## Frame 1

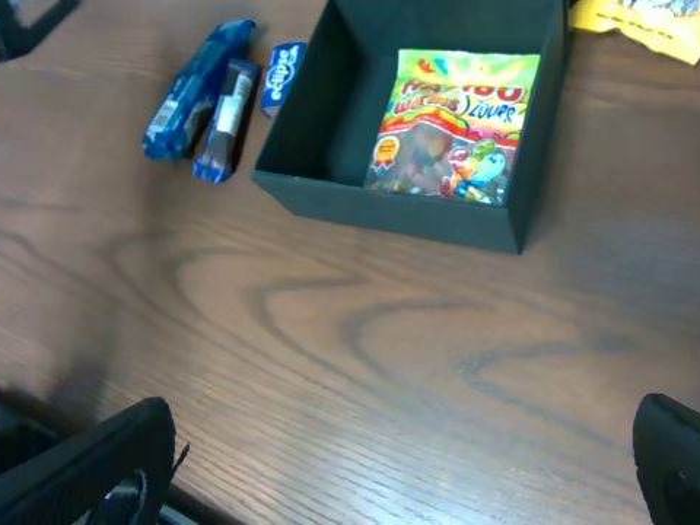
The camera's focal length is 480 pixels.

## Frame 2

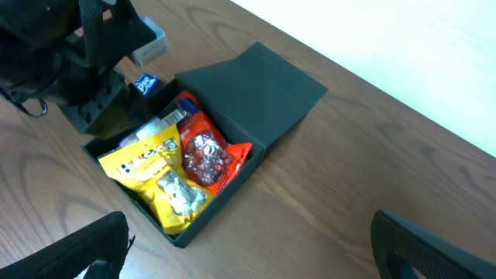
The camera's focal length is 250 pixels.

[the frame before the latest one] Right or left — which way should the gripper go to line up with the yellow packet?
right
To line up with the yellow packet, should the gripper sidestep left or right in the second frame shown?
left
